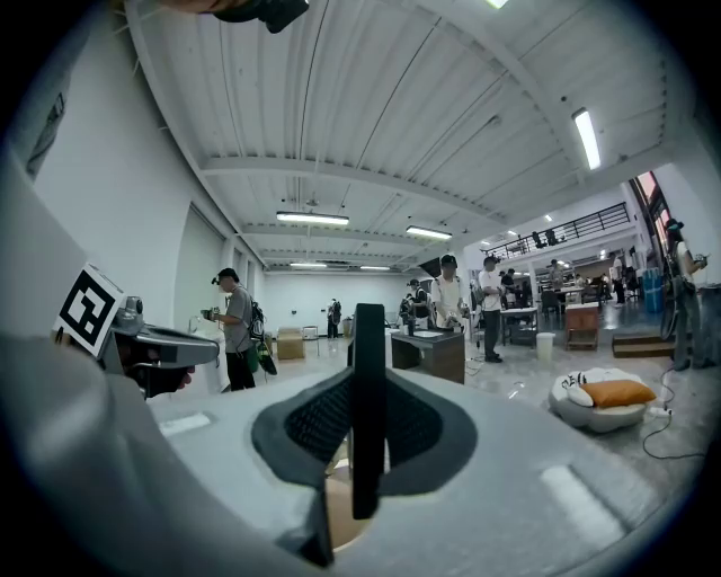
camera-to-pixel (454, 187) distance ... 8 ft.
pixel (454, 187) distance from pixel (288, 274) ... 16 ft.
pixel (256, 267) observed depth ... 15 ft.
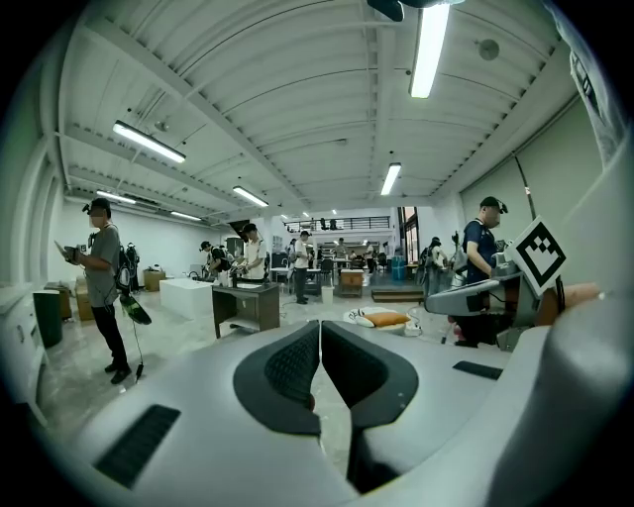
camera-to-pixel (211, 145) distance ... 6 ft.
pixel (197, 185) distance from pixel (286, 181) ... 7 ft.
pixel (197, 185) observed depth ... 9 ft.
